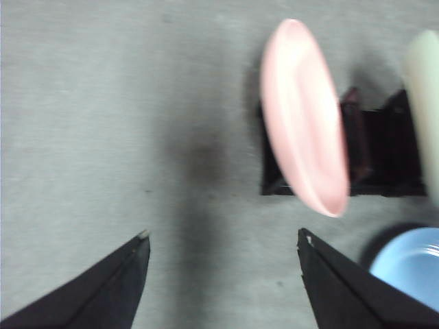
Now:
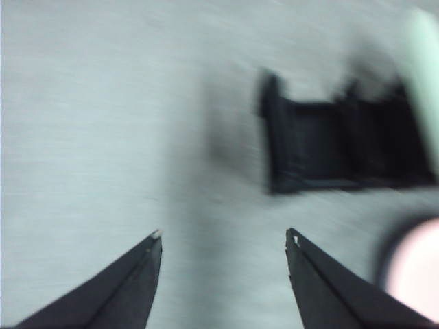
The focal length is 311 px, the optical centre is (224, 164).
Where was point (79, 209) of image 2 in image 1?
[73, 196]
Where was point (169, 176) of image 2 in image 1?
[165, 169]
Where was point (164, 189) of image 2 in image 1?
[159, 182]
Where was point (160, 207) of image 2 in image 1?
[153, 199]
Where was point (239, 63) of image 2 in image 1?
[240, 62]
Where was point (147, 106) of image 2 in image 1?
[147, 99]
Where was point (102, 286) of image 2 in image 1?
on the gripper
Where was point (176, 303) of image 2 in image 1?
[164, 295]
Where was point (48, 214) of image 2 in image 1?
[41, 199]
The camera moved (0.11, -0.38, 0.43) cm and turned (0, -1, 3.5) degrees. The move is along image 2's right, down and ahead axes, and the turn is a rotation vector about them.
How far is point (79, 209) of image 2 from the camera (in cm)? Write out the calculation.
In image 1: (73, 196)
Lens distortion: small
With the camera's turn undone = (73, 196) rotated by (0, 1, -3.5) degrees = (82, 205)
Disparity in y = 205 - 209 = -4 px, too small to triangulate
Depth by eye ~ 34.7 cm
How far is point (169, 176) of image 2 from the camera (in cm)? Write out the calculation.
In image 1: (165, 169)
Lens distortion: small
With the camera's turn undone = (165, 169) rotated by (0, 1, -3.5) degrees = (171, 172)
Disparity in y = 172 - 176 = -4 px, too small to triangulate
Depth by eye ~ 36.8 cm
